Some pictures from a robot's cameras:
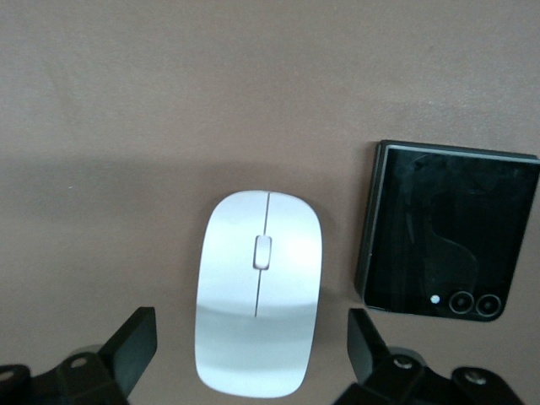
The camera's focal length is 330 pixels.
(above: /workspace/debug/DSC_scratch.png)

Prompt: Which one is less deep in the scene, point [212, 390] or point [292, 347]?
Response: point [292, 347]

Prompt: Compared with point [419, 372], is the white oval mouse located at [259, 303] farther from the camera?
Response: yep

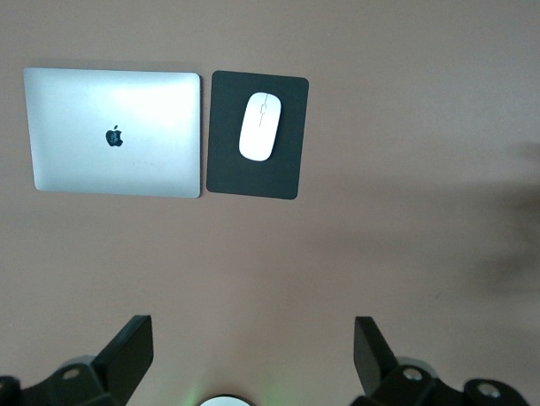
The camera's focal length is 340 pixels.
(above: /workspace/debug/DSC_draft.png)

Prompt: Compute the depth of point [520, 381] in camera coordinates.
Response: roughly 26.3 inches

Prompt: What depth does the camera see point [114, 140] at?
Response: roughly 23.7 inches

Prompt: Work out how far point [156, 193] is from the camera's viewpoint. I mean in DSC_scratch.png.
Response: roughly 6.5 inches

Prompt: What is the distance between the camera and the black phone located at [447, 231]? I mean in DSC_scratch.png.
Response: roughly 5.8 inches

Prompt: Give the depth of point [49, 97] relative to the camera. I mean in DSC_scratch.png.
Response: roughly 6.2 inches

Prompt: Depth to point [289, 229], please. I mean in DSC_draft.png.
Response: roughly 24.7 inches

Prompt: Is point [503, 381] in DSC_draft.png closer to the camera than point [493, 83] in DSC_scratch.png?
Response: nope

